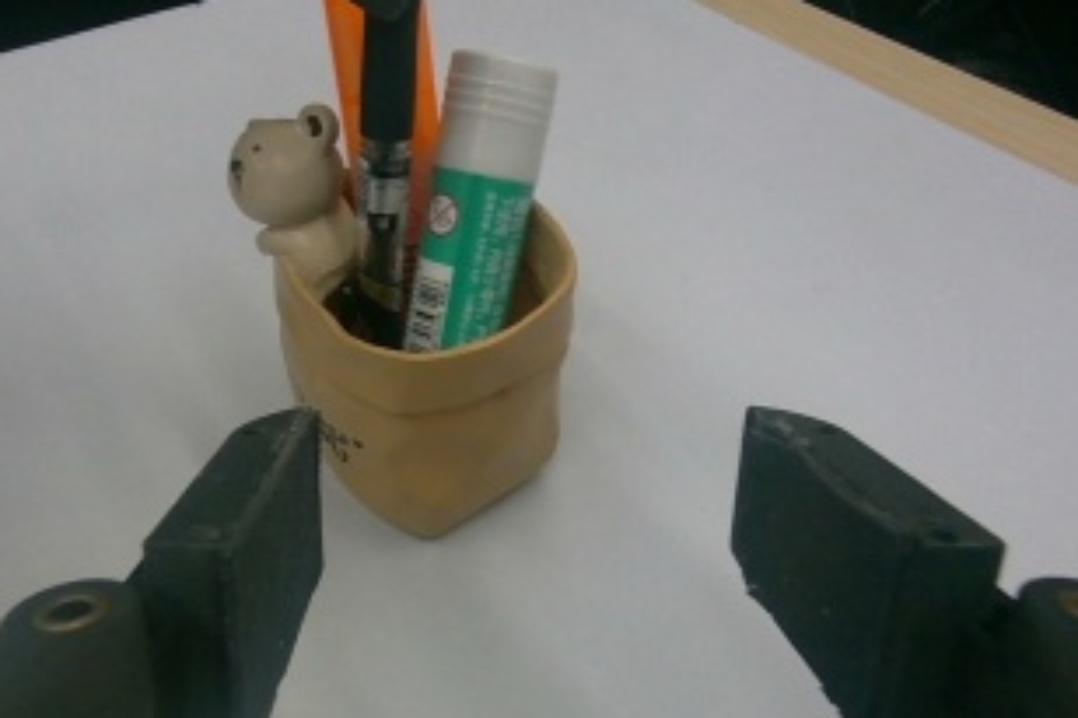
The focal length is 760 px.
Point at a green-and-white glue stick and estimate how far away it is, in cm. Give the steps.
Pixel: (474, 190)
Edge pixels: (431, 198), (527, 214)
Span in pixels = √((527 - 431)² + (214 - 198)²) = 97 px
Actual span ≈ 2.2 cm
Distance from the camera = focal length · actual span / span in pixels = 760 · 2.2 / 97 = 17.2 cm
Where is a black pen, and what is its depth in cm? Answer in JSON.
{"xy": [386, 169], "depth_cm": 17.3}
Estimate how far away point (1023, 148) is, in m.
0.376
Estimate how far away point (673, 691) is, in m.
0.189
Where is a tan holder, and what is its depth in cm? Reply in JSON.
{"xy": [428, 418], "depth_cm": 17.4}
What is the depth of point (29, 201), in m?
0.326
